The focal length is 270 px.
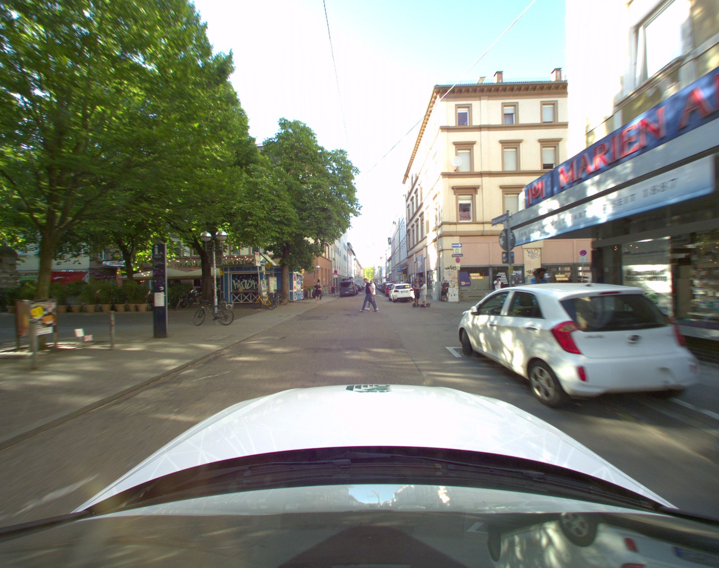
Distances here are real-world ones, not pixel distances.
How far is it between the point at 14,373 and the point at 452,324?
35.2ft

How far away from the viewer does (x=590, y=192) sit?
195 inches

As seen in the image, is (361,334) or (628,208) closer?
(628,208)

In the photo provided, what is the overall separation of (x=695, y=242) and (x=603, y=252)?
62.7 inches

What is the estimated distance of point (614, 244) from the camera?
21.5 ft

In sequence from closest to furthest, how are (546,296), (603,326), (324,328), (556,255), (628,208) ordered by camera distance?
(603,326) < (546,296) < (628,208) < (324,328) < (556,255)

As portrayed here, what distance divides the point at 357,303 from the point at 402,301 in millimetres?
4184

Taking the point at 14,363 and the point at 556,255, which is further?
the point at 556,255

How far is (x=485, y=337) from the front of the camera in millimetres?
4771

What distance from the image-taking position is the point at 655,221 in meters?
7.41

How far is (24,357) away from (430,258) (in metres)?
23.6

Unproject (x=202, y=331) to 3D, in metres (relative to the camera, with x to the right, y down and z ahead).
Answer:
(-5.56, 1.66, 9.20)

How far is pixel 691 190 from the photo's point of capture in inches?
135

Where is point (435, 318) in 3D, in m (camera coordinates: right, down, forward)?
(2.99, 1.50, 11.25)

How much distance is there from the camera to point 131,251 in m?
20.5

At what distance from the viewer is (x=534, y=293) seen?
372cm

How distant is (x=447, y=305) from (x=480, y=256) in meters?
5.44

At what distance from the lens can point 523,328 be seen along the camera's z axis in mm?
3735

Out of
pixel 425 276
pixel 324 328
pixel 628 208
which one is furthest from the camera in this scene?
pixel 425 276

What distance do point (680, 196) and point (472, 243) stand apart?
17.5m

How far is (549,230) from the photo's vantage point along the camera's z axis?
6.14m

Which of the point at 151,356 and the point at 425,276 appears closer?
the point at 151,356

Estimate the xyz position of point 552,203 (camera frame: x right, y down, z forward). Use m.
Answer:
(4.16, -1.72, 5.97)
